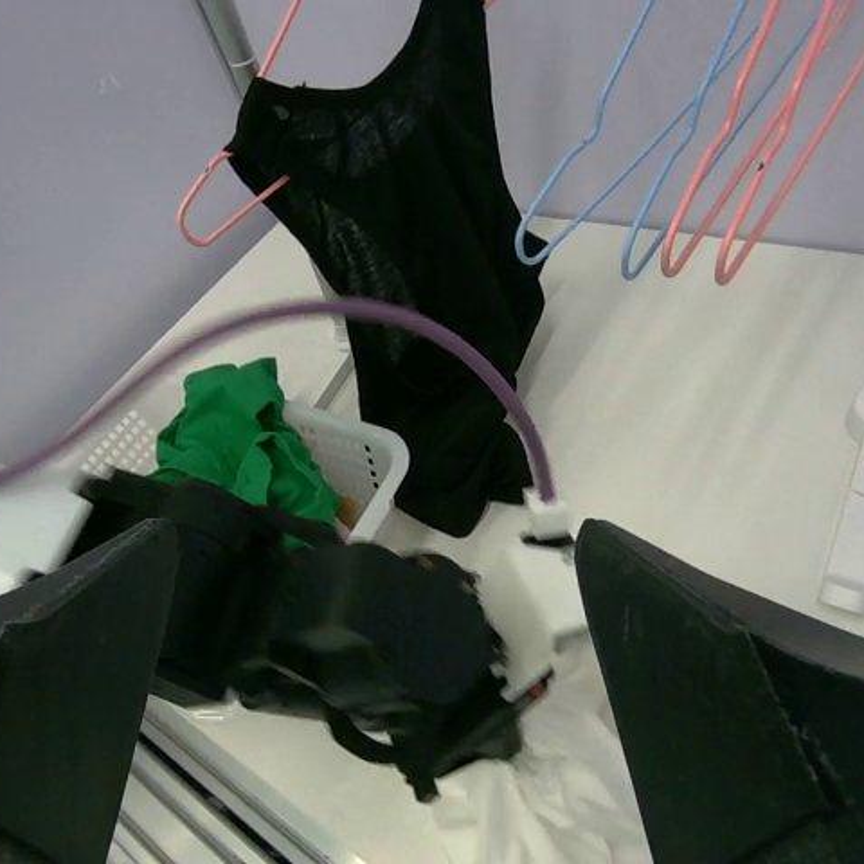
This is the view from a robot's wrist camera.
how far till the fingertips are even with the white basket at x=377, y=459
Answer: That'd be 11.5 inches.
